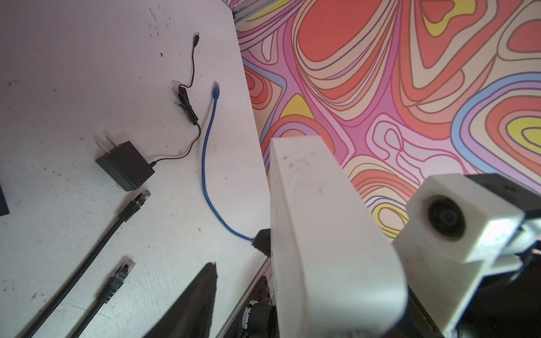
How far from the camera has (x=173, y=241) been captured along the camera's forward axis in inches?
11.87

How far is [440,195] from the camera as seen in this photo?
0.100 m

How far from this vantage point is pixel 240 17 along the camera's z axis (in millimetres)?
639

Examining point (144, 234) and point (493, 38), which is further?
point (493, 38)

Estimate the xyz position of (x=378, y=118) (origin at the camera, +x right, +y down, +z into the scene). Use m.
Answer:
(0.300, -0.125, 0.537)

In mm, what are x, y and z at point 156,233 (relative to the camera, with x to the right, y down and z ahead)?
(-171, 94, 279)

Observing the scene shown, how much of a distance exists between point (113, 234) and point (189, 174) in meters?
0.142

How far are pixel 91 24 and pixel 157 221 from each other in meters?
0.257

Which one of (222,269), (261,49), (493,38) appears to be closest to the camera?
(222,269)

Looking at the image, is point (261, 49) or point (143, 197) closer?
point (143, 197)

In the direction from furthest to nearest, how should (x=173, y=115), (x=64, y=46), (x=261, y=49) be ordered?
(x=261, y=49), (x=173, y=115), (x=64, y=46)

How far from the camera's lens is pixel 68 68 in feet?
0.709

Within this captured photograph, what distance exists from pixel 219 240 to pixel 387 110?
533 millimetres

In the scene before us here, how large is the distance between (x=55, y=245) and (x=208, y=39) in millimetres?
453

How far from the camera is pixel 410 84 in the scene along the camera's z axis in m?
0.497

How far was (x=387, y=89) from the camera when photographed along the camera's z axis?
1.700 ft

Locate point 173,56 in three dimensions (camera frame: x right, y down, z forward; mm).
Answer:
(-187, -192, 355)

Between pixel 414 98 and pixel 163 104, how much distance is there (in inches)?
23.22

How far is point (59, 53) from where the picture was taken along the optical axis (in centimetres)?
21.1

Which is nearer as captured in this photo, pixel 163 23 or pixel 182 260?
pixel 182 260

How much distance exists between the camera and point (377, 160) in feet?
1.816

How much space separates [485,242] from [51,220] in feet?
1.080

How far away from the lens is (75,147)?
0.211 metres
